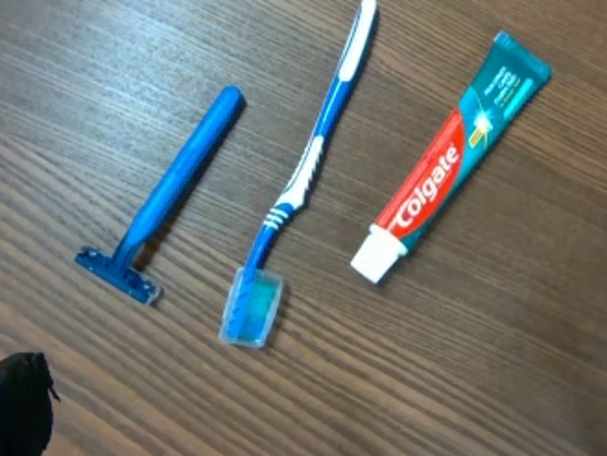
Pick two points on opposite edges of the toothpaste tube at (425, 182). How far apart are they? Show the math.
Real size ≈ 14.2 cm
Endpoints: (357, 271), (527, 52)
Size in the image = √((527 − 357)² + (271 − 52)²) = 277 px
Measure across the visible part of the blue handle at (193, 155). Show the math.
Real size ≈ 10.5 cm
Endpoints: (115, 268), (239, 89)
Size in the image = √((239 − 115)² + (268 − 89)²) = 218 px
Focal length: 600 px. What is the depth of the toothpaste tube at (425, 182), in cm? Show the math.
Distance = focal length × real size / size in the image = 600 × 14.2 / 277 = 30.8 cm
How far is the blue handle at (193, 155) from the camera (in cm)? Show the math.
Distance = focal length × real size / size in the image = 600 × 10.5 / 218 = 28.9 cm
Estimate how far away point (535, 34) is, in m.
0.320
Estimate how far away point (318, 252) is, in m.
0.300
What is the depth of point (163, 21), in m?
0.311
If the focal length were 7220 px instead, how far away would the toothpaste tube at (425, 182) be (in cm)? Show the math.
Distance = focal length × real size / size in the image = 7220 × 14.2 / 277 = 370.1 cm
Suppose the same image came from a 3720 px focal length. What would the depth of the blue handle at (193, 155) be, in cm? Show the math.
Distance = focal length × real size / size in the image = 3720 × 10.5 / 218 = 179.2 cm
